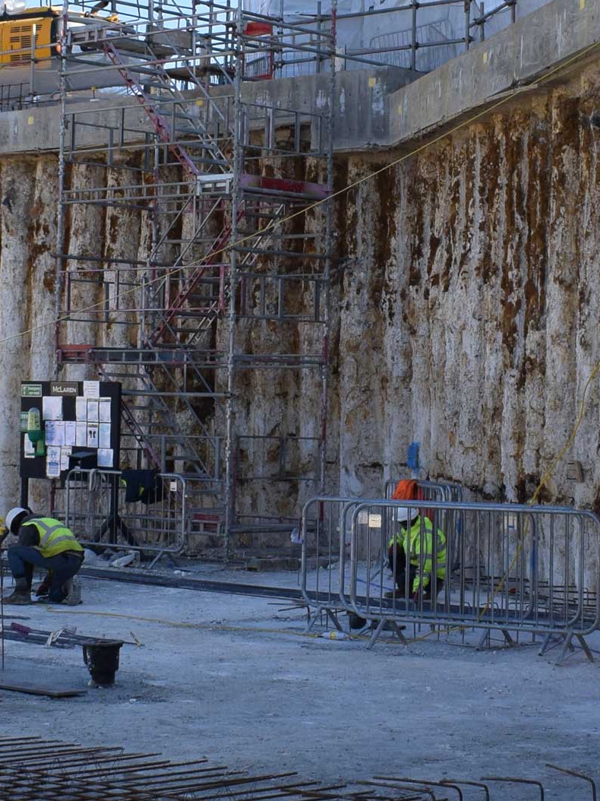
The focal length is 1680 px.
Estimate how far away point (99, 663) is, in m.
10.203
